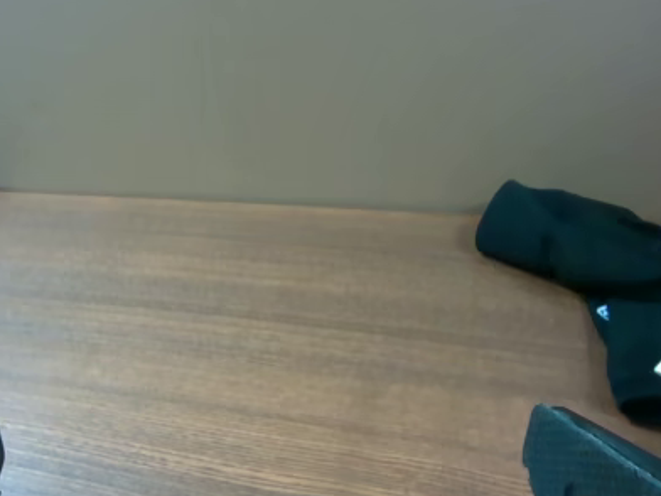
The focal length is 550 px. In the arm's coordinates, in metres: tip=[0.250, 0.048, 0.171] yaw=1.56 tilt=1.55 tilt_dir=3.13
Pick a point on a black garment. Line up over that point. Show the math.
Black garment: at (656, 284)
Going straight down, the gripper lands: below the picture
Offset right in the picture ≈ 0.272 m
Offset up in the picture ≈ 0.270 m
Picture right, in the arm's axes = (cos(yaw), sin(yaw)) = (cos(1.56), sin(1.56)) = (0.011, 1.000)
Picture up, in the arm's axes = (-sin(yaw), cos(yaw)) = (-1.000, 0.011)
Move = offset right × picture right + offset up × picture up = 0.272 × (0.011, 1.000) + 0.270 × (-1.000, 0.011) = (-0.267, 0.275) m
New position = tip + move = (0.250, 0.048) + (-0.267, 0.275) = (-0.017, 0.323) m
Length of the move = √((-0.267)² + 0.275²) = 0.383 m
Lined up already (within 0.02 m)? 0.383 ≥ 0.02, so no
